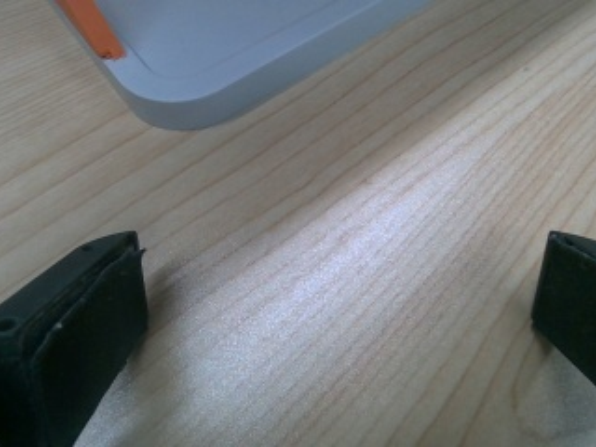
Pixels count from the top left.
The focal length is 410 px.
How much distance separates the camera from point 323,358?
3.6 inches.
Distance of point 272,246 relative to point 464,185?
2.2 inches.
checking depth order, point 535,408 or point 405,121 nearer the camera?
Point 535,408.
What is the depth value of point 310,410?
3.4 inches.
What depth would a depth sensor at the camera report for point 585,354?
2.9 inches.
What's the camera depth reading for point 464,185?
4.4 inches.
